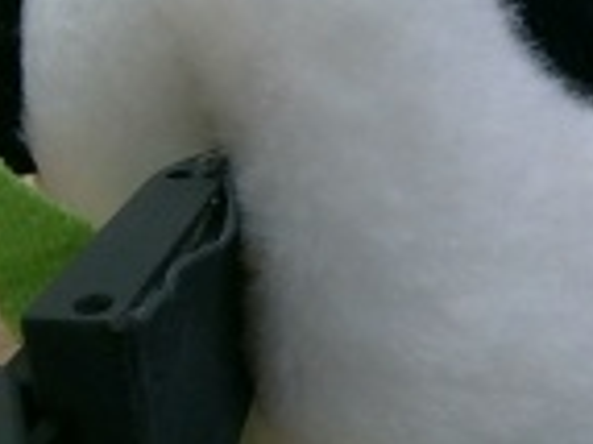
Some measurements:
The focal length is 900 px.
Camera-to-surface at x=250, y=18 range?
9.7 cm.
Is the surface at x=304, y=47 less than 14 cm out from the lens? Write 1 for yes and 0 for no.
1
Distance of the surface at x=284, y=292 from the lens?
8.7 cm.
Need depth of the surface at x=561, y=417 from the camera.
7.9 cm.
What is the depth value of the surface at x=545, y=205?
8.0 cm.
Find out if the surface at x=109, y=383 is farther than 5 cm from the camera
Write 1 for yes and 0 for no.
1
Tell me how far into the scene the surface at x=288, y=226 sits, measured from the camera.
8.5 cm.
